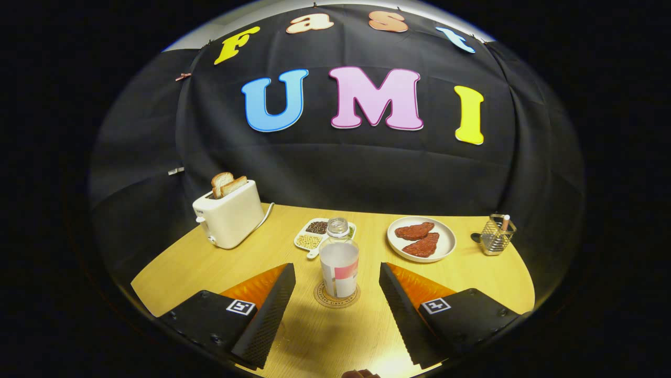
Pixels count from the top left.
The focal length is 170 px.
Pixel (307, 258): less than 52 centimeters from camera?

yes

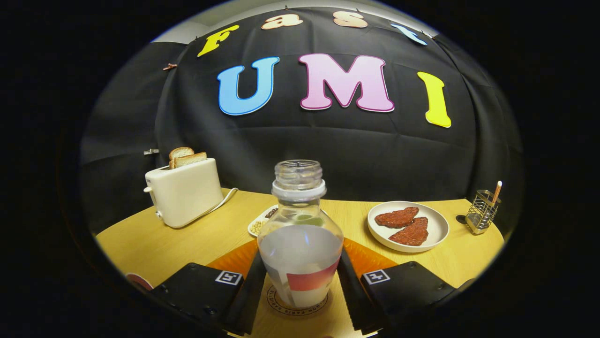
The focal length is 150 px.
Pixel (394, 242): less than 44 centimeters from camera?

yes

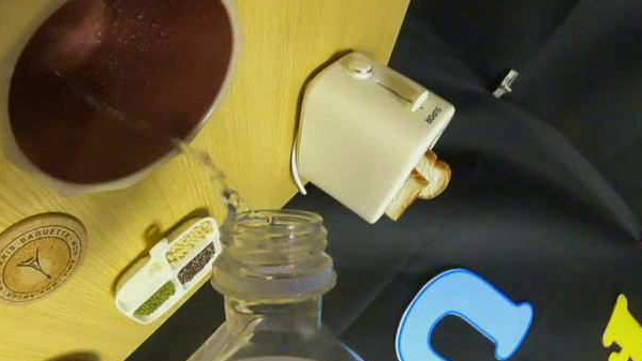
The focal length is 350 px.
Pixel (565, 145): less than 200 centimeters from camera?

yes

